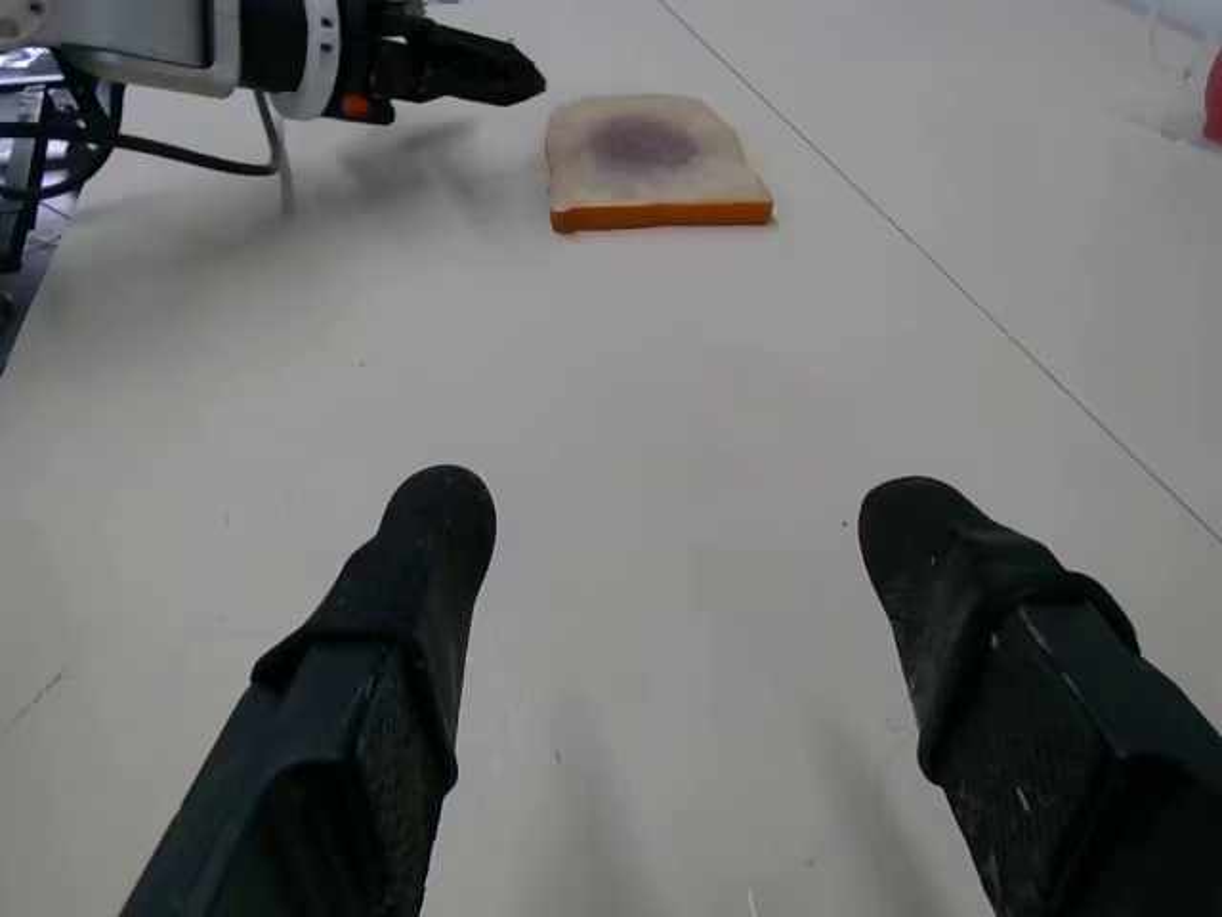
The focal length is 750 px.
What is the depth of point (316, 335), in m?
0.298
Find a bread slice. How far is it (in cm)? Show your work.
Location: (634, 161)
Edge pixels: (551, 166), (745, 157)
Size in the image = √((745 - 551)² + (166 - 157)²) = 194 px
Real size ≈ 10.3 cm
Distance from the camera = focal length · real size / size in the image = 750 · 10.3 / 194 = 39.8 cm
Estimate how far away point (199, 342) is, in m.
0.295
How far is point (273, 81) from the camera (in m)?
0.326
